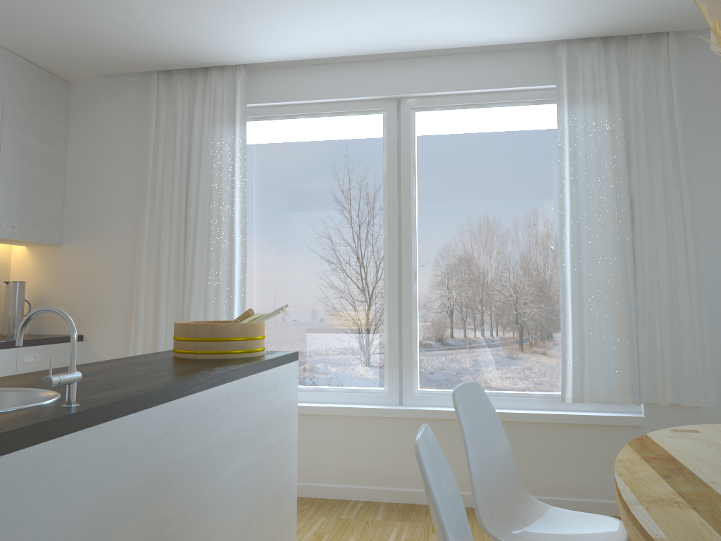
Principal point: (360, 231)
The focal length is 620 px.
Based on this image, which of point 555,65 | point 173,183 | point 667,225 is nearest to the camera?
point 667,225

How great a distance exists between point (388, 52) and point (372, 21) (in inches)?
17.5

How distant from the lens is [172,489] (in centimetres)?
166

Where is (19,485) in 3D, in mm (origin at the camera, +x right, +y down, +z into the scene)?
(-611, 456, 1116)

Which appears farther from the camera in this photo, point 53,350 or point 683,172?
point 53,350

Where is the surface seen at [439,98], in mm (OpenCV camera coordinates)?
(495, -838, 3932)

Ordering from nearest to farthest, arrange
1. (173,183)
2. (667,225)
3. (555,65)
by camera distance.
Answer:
(667,225), (555,65), (173,183)

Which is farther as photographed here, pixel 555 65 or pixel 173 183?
pixel 173 183

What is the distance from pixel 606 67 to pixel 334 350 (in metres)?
2.36

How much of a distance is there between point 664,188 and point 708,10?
2.22 metres

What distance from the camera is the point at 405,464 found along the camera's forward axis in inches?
145

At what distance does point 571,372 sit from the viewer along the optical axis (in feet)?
11.4

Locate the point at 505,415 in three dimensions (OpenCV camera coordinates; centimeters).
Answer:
(83, 105, 355)

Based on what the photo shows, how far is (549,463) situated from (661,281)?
120 centimetres

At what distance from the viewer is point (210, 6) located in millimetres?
3255

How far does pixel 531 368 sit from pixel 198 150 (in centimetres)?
249

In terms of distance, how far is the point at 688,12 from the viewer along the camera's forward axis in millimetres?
3322

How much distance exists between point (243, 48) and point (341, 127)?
78 cm

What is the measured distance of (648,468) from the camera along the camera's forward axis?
5.53 feet

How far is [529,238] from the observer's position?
12.4 ft

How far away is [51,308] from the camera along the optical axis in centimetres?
138

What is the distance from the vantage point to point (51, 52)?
12.6 ft

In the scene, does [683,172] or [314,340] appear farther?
[314,340]
